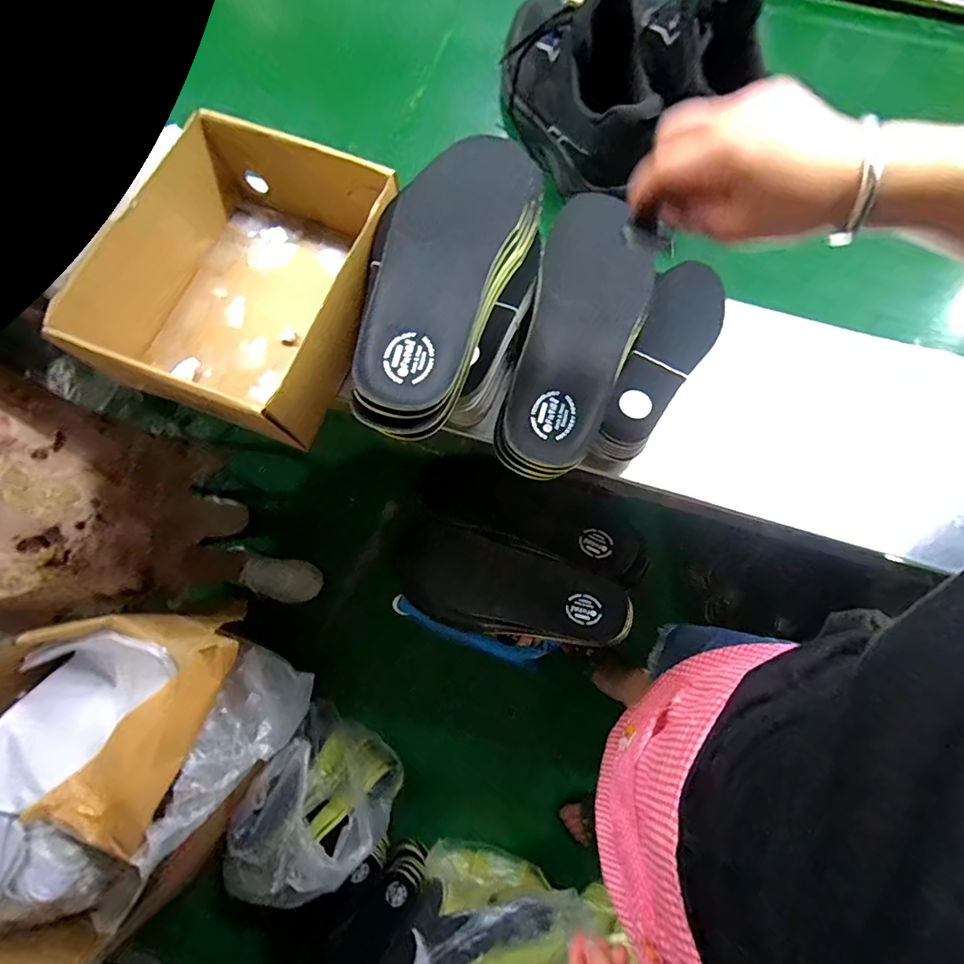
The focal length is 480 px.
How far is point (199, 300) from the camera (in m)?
0.42
